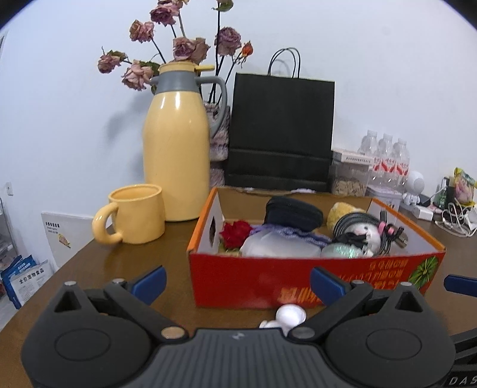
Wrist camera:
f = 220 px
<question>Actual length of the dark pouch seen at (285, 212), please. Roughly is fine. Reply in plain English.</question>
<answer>The real-world length of the dark pouch seen at (285, 212) comes to approximately 7 centimetres.</answer>
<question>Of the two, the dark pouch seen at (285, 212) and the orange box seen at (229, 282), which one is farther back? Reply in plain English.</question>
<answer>Comparing the dark pouch seen at (285, 212) with the orange box seen at (229, 282), the object at greater depth is the dark pouch.</answer>
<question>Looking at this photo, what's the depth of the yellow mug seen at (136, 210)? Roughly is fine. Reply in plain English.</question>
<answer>The distance from the camera to the yellow mug seen at (136, 210) comes out to 31 centimetres.</answer>
